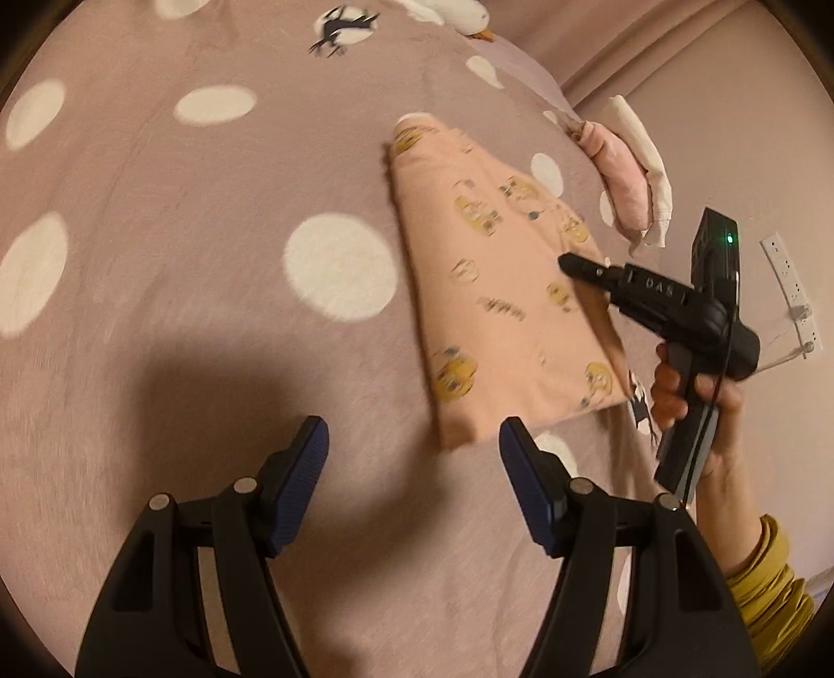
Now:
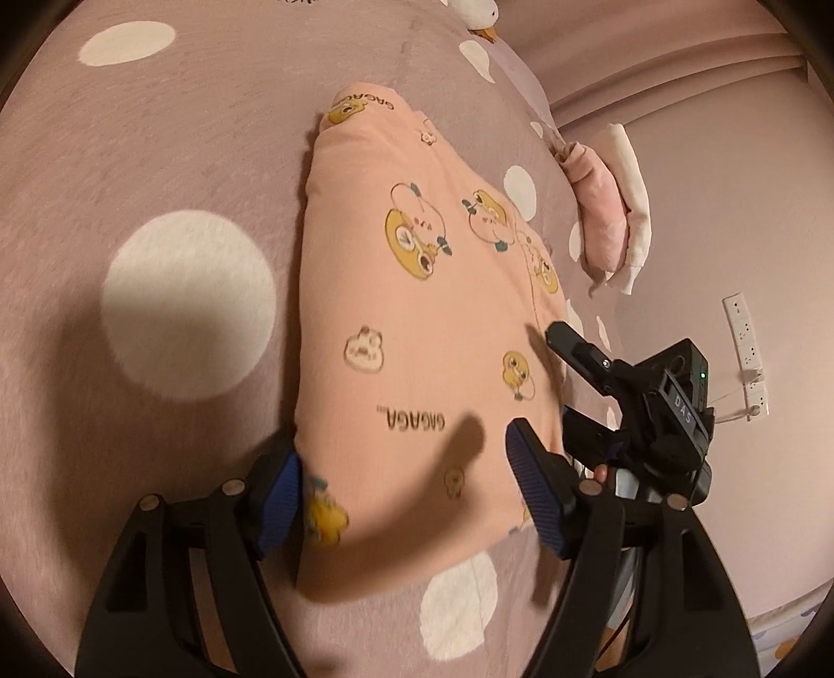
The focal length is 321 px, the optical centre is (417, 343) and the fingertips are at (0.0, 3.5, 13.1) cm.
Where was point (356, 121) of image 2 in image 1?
[418, 147]
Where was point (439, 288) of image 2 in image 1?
[496, 239]
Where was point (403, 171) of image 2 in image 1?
[458, 174]
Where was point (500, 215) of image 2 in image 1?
[531, 192]
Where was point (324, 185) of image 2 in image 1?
[410, 192]
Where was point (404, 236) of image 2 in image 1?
[469, 212]
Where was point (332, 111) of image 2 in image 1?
[398, 142]
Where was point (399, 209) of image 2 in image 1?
[463, 196]
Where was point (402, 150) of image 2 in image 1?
[453, 160]
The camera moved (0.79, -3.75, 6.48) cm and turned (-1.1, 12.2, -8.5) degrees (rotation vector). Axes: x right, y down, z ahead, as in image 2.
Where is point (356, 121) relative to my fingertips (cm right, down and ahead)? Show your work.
Same point in image 1: (418, 147)
Lens distortion: too large to triangulate
Estimated depth ≈ 11.8 cm
Right of the camera ≈ -2.7 cm
Down from the camera ≈ -10.0 cm
Offset = (right, down, depth) - fingertips = (-2.7, -10.0, 11.8) - (0.0, 3.5, 13.1) = (-2.7, -13.5, -1.3) cm
Between the fingers? no
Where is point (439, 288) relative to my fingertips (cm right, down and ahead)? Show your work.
Same point in image 1: (496, 239)
Lens distortion: too large to triangulate
Estimated depth ≈ 12.8 cm
Right of the camera = (x - centre x) · depth / focal length = (439 - 417) · 12.8 / 321 = 0.9 cm
Down from the camera = (y - centre y) · depth / focal length = (288 - 343) · 12.8 / 321 = -2.2 cm
Offset = (right, down, depth) - fingertips = (0.9, -2.2, 12.8) - (0.0, 3.5, 13.1) = (0.9, -5.7, -0.3) cm
Between the fingers? no
